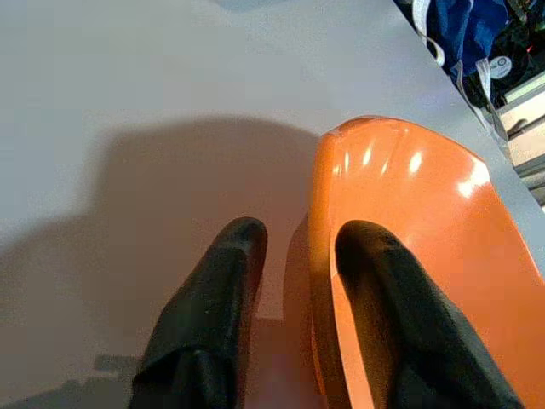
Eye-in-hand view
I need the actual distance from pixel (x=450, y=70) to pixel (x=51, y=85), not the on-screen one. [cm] 64.7 centimetres.
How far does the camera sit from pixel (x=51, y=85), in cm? 11.0 centimetres.
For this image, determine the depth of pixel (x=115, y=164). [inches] 4.4 inches.
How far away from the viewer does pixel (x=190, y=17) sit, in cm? 16.8 centimetres.
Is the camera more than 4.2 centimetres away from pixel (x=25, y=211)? Yes.
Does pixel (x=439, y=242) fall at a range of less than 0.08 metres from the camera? No.
